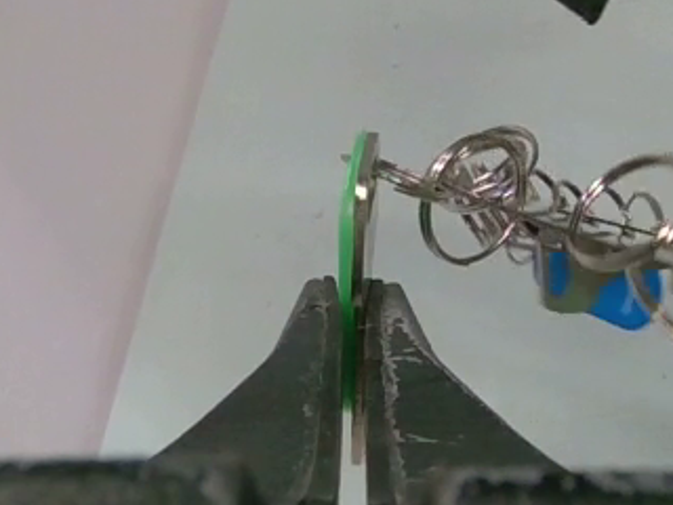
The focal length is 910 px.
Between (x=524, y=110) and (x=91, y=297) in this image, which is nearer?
(x=524, y=110)

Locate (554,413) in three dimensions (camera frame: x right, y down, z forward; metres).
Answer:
(0.108, 0.079, 0.451)

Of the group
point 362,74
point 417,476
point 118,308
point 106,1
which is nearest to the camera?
point 417,476

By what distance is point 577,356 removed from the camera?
0.446 m

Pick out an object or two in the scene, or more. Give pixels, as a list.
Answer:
- green tag (356, 219)
- keys (598, 291)

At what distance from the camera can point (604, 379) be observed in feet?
1.422

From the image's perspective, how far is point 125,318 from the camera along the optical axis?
0.760 m

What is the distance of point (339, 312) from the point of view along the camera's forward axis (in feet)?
0.421

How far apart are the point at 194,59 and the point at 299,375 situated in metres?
0.690

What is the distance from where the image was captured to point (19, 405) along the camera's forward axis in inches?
28.16

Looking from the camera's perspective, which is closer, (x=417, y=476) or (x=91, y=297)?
(x=417, y=476)

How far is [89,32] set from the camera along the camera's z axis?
2.296 feet

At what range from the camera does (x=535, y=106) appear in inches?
19.58

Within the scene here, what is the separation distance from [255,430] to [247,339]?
56.2 centimetres

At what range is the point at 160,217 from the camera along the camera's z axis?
0.765m

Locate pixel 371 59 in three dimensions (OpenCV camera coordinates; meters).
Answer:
(0.024, -0.131, 0.608)

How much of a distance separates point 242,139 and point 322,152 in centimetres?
10.0

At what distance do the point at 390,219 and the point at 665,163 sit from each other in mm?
185
